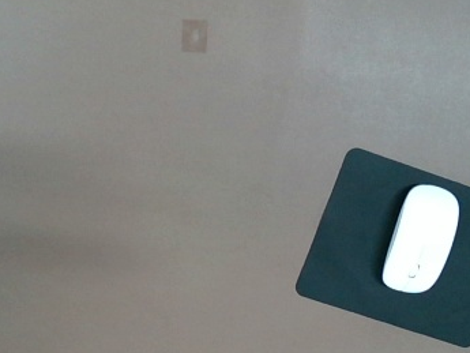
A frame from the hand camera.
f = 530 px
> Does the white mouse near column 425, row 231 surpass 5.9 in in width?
no
